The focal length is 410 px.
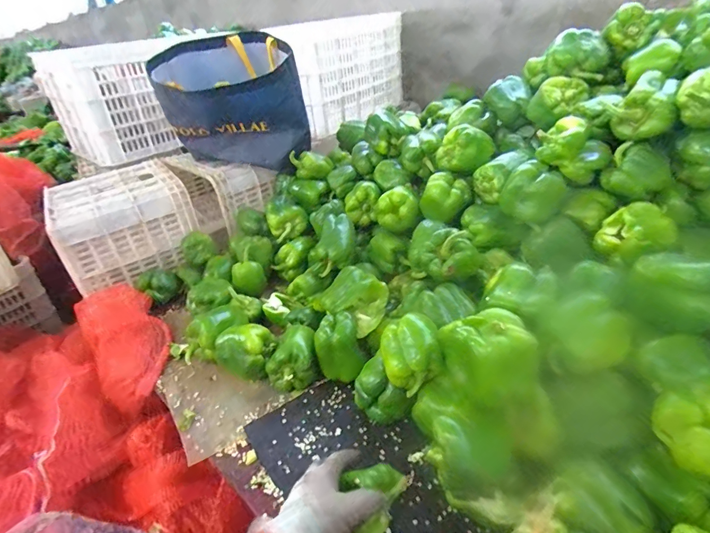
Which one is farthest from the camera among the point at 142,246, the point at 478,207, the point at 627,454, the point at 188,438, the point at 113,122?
the point at 113,122

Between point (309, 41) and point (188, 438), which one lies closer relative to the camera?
point (188, 438)

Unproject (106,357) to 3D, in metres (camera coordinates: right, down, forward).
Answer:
(-0.495, 0.180, 0.823)

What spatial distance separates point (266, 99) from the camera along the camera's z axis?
970 millimetres

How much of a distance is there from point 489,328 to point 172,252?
819 millimetres

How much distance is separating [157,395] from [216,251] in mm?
380

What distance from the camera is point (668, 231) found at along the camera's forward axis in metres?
0.586

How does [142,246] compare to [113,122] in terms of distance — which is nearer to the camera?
[142,246]

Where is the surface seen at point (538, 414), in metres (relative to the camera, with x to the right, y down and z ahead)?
(0.210, 0.169, 0.472)

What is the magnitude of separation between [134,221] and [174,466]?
0.558 meters

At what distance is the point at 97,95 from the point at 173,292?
633mm

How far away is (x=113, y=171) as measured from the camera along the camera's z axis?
3.809 ft

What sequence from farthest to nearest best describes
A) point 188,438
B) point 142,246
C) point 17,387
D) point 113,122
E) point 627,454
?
point 113,122 > point 142,246 > point 17,387 > point 188,438 > point 627,454

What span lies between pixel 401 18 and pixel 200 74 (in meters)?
0.694

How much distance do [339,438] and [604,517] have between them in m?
0.335

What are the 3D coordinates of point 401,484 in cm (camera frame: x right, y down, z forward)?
(5.2, 24.4, 46.3)

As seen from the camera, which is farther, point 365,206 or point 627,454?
point 365,206

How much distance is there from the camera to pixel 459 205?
77.0 centimetres

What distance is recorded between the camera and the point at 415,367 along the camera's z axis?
0.522 meters

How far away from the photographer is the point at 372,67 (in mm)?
1304

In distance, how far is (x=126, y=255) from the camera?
979 millimetres

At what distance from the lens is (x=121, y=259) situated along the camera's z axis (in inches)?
38.42

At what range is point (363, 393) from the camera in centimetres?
59.8
